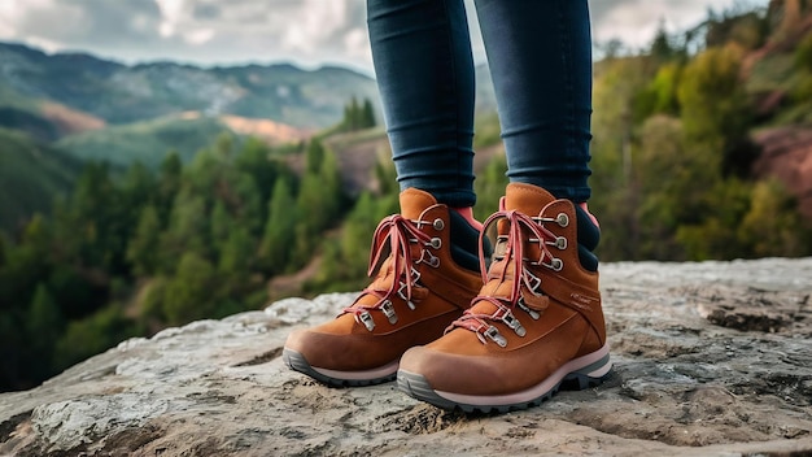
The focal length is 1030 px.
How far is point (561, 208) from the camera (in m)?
1.23
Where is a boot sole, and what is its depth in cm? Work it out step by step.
Pixel: (514, 401)
Opposite edges: (402, 391), (610, 373)
Size in pixels = √((610 − 402)² + (391 − 373)²) = 209 px
Real size ≈ 24.3 cm
Depth = focal length × real size ÷ size in pixels = 1030 × 24.3 ÷ 209 = 119.8 cm
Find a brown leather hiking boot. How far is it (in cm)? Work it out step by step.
Pixel: (519, 318)
Opposite edges: (465, 409), (573, 207)
Size in pixels = √((573 − 465)² + (409 − 207)²) = 229 px
Real size ≈ 27.4 cm
Depth = focal length × real size ÷ size in pixels = 1030 × 27.4 ÷ 229 = 123.2 cm
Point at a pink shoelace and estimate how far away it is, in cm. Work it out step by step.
Pixel: (518, 274)
Opposite edges: (481, 340), (538, 218)
Size in pixels = √((538 − 481)² + (340 − 218)²) = 135 px
Real size ≈ 16.0 cm
Depth = focal length × real size ÷ size in pixels = 1030 × 16.0 ÷ 135 = 122.1 cm
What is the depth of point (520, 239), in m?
1.22
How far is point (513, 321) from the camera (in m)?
1.21
